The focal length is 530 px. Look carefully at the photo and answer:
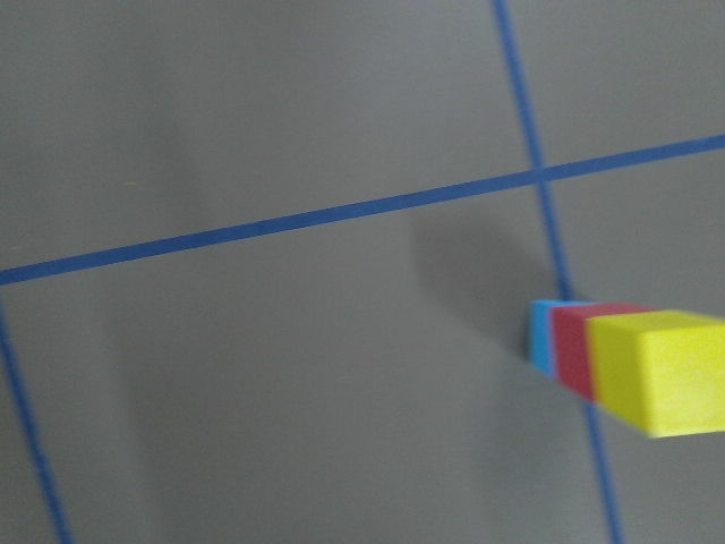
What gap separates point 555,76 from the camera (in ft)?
1.237

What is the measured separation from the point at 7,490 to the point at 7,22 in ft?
1.065

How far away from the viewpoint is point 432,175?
37.7 cm

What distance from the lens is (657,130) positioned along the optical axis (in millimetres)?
384

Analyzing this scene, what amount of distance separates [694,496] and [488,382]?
18.9 cm

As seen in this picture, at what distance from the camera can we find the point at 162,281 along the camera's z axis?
0.369 metres

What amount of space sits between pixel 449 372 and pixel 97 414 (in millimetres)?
253

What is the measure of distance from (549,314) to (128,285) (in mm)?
288

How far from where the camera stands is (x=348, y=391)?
383 mm

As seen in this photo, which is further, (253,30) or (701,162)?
(701,162)

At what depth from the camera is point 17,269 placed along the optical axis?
362 millimetres

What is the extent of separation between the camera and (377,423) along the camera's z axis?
15.19 inches

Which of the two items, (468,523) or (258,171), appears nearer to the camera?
(258,171)

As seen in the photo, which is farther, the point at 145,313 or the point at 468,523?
the point at 468,523

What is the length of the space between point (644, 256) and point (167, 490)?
0.389m

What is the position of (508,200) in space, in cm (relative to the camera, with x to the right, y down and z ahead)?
(10.5, -5.4, 38.1)

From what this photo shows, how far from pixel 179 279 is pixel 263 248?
6.2 cm

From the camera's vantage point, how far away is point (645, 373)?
23.8 cm

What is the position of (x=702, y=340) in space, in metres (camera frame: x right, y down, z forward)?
(0.153, 0.030, 0.235)

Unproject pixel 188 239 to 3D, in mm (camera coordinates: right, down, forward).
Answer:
(-122, -24, 369)

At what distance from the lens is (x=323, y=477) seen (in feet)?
1.266
